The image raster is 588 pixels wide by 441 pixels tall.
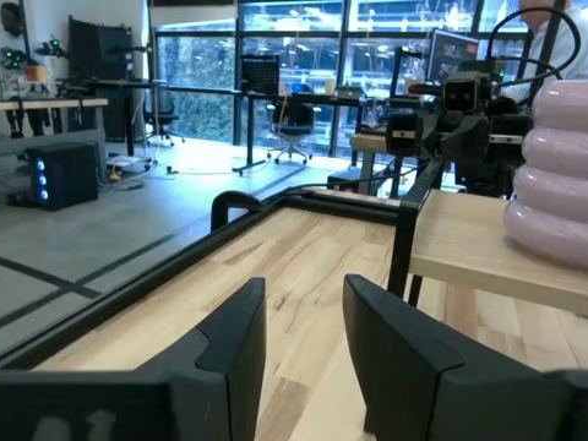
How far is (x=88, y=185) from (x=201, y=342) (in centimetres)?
357.9

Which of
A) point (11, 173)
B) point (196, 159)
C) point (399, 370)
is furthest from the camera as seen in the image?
point (196, 159)

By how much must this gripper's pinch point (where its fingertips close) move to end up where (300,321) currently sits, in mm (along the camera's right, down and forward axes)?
(4, 91, 326)

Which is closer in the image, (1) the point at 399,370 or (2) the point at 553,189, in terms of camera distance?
(1) the point at 399,370

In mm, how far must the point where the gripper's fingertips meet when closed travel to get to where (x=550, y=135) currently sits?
211

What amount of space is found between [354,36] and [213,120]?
1.948 meters

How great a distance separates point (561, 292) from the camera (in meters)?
0.224

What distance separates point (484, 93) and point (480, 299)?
27.4cm

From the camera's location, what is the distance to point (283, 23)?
448.7cm

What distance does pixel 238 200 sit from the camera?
0.726 meters

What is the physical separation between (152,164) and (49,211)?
1644 millimetres

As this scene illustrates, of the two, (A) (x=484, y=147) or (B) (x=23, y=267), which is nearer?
(A) (x=484, y=147)

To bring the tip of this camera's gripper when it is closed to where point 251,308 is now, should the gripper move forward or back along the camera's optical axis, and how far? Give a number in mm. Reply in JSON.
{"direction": "back", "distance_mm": 27}

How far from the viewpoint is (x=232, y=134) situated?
4983 millimetres

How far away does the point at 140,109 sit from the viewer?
443.3 centimetres

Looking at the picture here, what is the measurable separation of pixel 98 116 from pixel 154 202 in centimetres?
90.7

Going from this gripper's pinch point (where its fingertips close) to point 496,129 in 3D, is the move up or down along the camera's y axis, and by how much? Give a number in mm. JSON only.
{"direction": "up", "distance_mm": 140}

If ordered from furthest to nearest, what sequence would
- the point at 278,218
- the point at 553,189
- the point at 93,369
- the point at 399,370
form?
the point at 278,218 > the point at 93,369 > the point at 553,189 > the point at 399,370

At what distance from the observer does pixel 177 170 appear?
4.368 metres

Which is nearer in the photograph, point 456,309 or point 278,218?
point 456,309

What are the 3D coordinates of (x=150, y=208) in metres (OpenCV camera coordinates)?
(-1.202, -0.097, 3.227)

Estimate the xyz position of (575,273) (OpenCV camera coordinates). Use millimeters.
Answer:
(164, 31, 243)

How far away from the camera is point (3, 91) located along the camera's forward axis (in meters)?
2.744

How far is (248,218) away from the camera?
707 millimetres

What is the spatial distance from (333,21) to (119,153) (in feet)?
9.189

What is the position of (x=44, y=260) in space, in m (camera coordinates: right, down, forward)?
(-1.466, 0.234, 2.217)

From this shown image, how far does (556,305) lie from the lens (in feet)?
0.745
